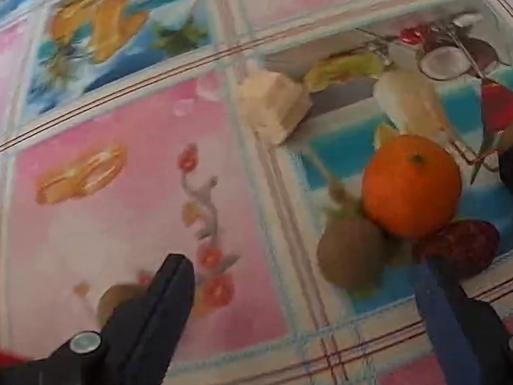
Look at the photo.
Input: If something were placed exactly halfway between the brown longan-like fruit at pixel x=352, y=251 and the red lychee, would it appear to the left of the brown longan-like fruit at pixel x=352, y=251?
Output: No
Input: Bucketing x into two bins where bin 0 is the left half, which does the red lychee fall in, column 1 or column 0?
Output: Column 1
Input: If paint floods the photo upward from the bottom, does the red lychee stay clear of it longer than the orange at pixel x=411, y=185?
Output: No
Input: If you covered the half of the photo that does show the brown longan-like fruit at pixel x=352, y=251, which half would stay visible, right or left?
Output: Left
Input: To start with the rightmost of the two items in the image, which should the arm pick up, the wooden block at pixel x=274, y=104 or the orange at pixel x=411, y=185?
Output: The orange
